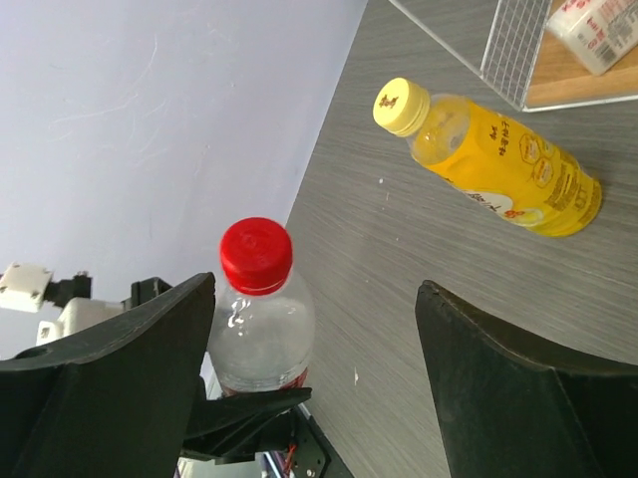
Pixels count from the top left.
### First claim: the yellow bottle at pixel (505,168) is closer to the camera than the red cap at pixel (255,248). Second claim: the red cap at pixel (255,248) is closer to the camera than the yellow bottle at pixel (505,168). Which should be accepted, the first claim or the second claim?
the second claim

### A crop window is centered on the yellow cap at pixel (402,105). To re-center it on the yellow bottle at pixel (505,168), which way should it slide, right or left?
right

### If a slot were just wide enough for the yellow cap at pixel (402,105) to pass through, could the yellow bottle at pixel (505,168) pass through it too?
no

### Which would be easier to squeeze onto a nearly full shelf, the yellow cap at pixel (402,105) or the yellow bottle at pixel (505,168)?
the yellow cap

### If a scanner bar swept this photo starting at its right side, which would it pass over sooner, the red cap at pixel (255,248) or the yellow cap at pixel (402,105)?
the yellow cap

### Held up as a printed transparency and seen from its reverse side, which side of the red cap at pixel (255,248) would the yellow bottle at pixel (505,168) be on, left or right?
left

